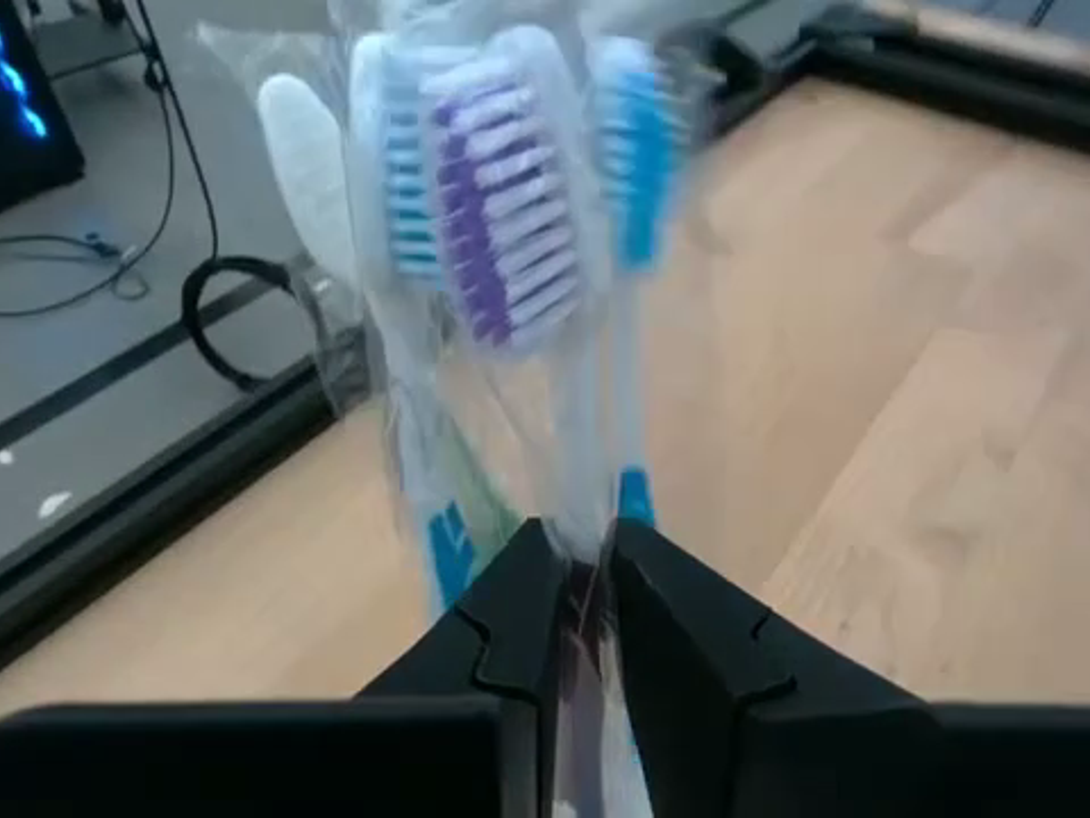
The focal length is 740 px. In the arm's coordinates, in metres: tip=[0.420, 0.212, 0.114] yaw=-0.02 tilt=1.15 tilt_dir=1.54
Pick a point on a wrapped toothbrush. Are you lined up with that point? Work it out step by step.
Wrapped toothbrush: pixel (507, 251)
Spot straight below the gripper: (582, 544)
Offset right in the picture ≈ -0.011 m
Offset up in the picture ≈ 0.018 m
Picture right, in the arm's axes = (cos(yaw), sin(yaw)) = (cos(-0.02), sin(-0.02)) = (1.000, -0.020)
Picture up, in the arm's axes = (-sin(yaw), cos(yaw)) = (0.020, 1.000)
Move = offset right × picture right + offset up × picture up = -0.011 × (1.000, -0.020) + 0.018 × (0.020, 1.000) = (-0.011, 0.018) m
Target = tip + move = (0.420, 0.212) + (-0.011, 0.018) = (0.409, 0.230) m
Distance to move = √((-0.011)² + 0.018²) = 0.021 m
Lined up (within 0.02 m)? 0.021 ≥ 0.02, so no
